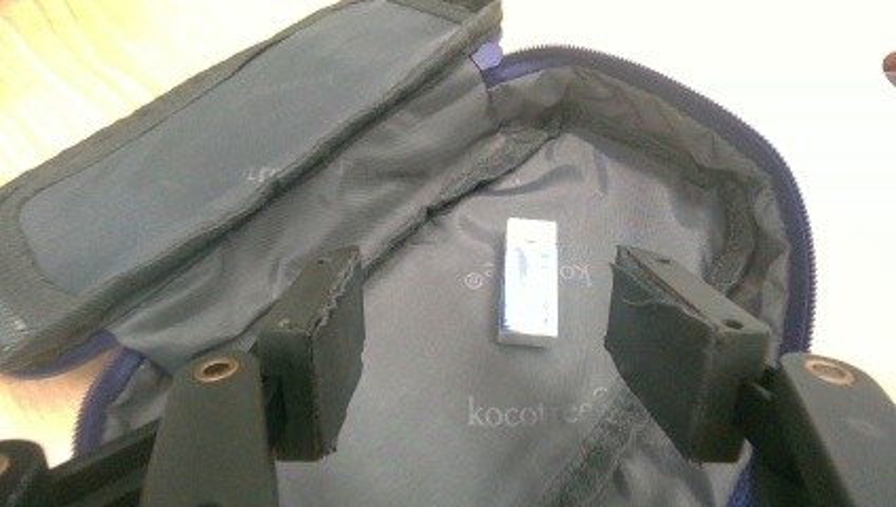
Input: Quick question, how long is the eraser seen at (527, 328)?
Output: Probably 1.7 in.
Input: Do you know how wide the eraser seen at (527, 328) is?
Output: That'd be about 0.7 in.
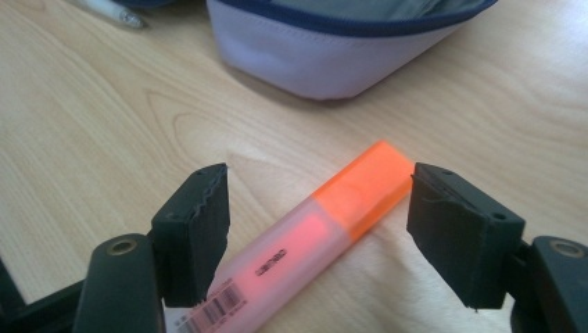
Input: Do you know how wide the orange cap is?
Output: That'd be about 0.9 in.
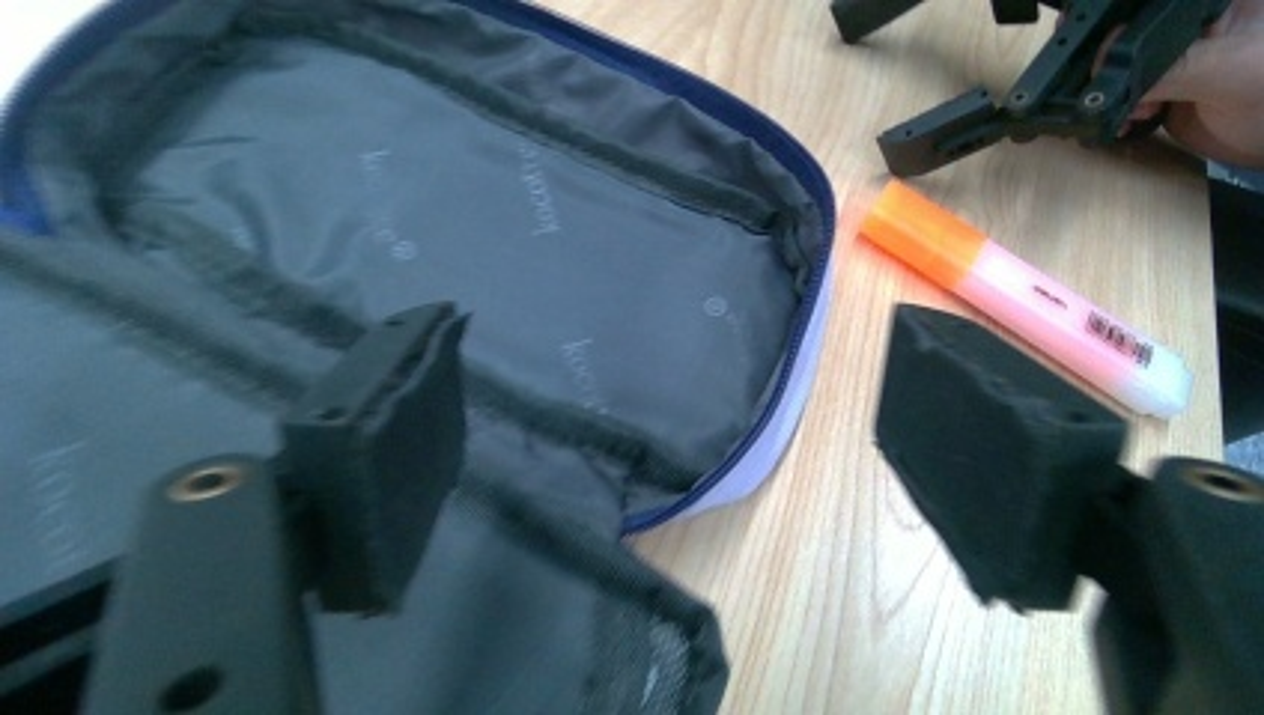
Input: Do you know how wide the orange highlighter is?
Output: That'd be about 0.8 in.
